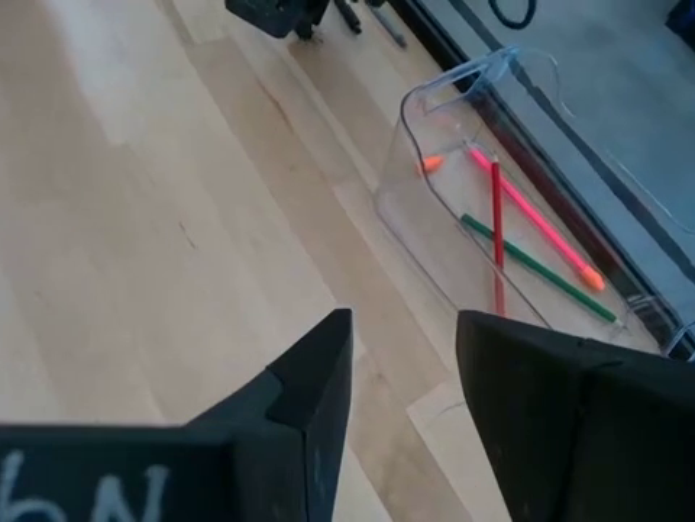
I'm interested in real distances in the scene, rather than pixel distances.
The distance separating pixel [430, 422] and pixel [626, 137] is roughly 2039 millimeters.
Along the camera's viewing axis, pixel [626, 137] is 1933 millimeters out.
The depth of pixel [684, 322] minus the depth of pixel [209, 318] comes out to 82 millimeters.
